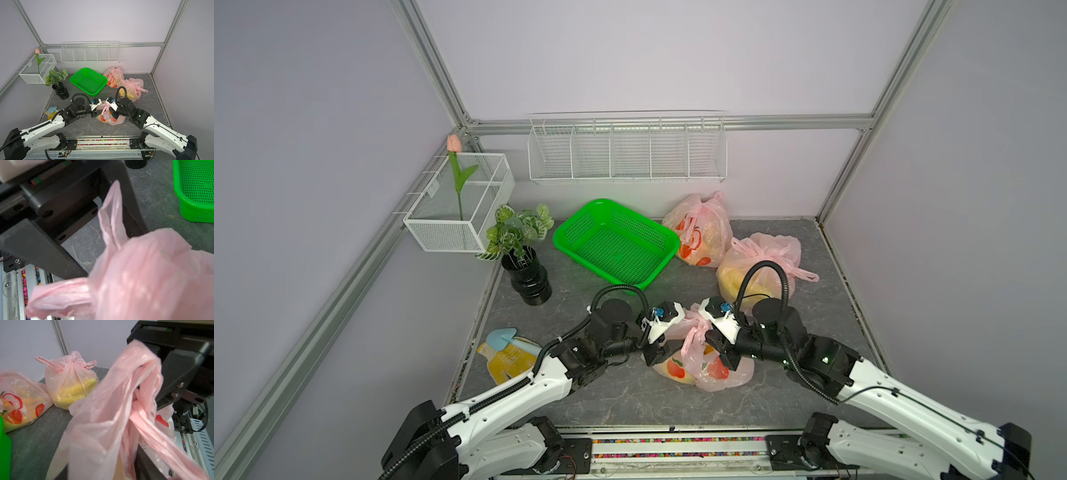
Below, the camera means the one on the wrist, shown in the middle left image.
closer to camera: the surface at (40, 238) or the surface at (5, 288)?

The surface at (40, 238).

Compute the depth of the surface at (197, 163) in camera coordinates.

0.47 meters.

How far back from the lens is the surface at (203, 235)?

0.34 meters.

